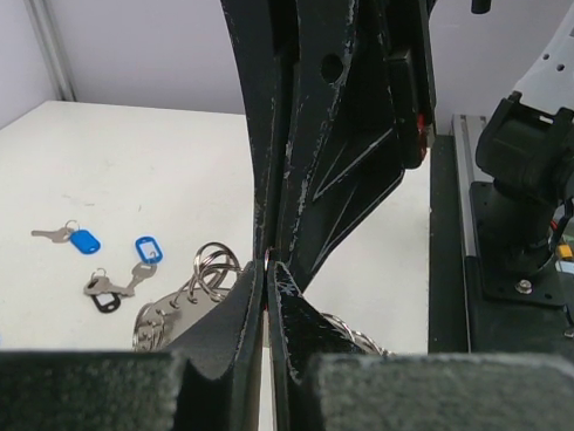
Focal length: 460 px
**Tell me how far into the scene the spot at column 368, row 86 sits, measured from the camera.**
6.8 in

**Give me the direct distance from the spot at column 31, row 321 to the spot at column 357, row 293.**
12.3 in

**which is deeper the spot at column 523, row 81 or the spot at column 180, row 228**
the spot at column 180, row 228

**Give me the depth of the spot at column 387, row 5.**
6.5 in

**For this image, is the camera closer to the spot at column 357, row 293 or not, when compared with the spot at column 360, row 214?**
no

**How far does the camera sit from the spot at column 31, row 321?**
16.6 in

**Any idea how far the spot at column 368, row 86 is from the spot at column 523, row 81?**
12.1 in

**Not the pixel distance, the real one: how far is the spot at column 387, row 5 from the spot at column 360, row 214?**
3.1 in

